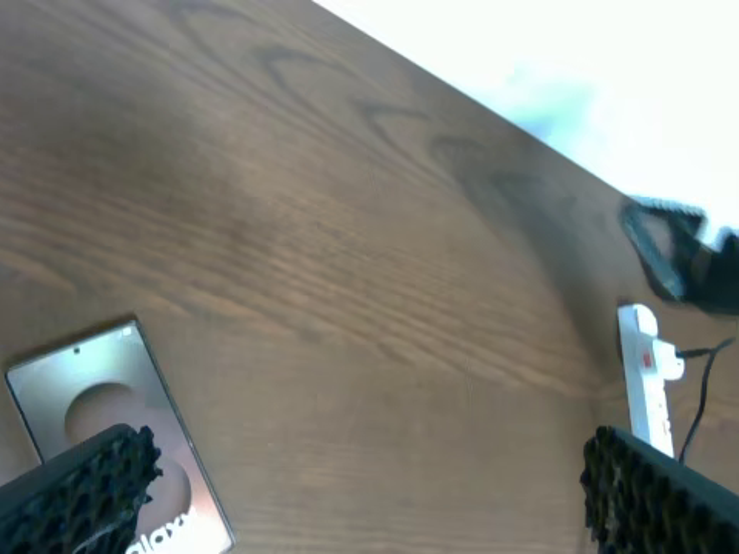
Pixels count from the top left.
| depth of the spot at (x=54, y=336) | 307 millimeters |
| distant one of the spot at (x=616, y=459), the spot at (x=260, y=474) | The spot at (x=260, y=474) |
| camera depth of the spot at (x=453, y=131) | 598 millimeters |
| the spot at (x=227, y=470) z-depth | 346 millimeters |
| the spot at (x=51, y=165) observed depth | 332 millimeters |
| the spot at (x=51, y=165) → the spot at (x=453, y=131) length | 423 millimeters |
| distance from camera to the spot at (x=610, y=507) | 87 millimeters |
